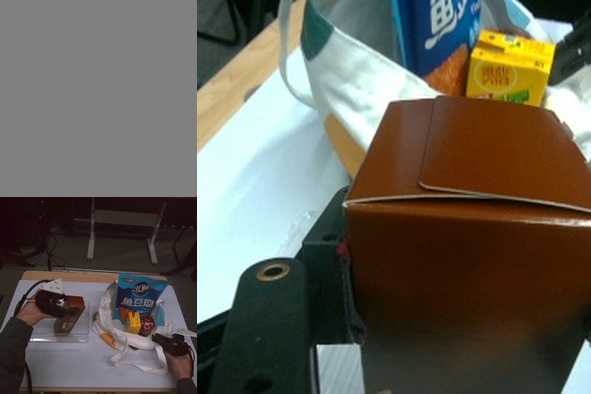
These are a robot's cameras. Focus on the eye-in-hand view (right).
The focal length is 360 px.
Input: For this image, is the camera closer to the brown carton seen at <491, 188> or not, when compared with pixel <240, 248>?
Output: yes
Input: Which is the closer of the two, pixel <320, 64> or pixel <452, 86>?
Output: pixel <320, 64>
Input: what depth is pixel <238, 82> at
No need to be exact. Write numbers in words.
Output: nineteen inches
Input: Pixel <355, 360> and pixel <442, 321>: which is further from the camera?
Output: pixel <355, 360>
